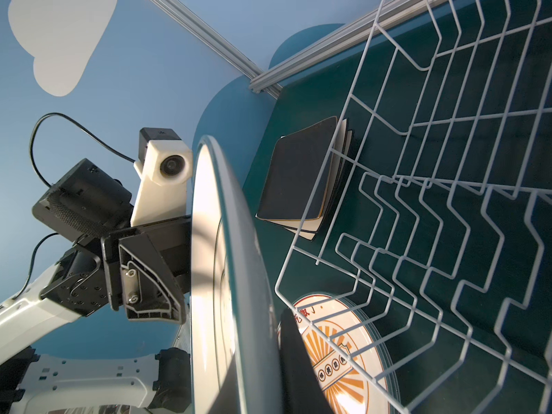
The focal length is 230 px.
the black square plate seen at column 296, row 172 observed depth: 49.9 centimeters
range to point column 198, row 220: 19.4 centimeters
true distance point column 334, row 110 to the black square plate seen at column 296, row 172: 16.6 centimeters
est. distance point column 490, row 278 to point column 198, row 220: 28.8 centimeters
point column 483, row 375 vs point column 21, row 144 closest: point column 483, row 375
